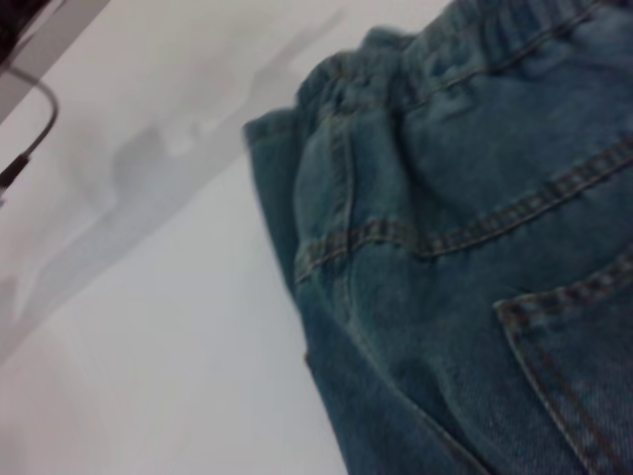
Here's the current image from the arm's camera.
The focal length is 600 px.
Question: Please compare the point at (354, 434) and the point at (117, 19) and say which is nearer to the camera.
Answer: the point at (354, 434)

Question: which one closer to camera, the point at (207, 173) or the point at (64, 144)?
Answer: the point at (207, 173)

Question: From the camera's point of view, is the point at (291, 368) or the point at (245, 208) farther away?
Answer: the point at (245, 208)

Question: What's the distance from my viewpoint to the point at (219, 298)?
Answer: 0.355m

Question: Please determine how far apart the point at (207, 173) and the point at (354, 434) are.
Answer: 0.233m

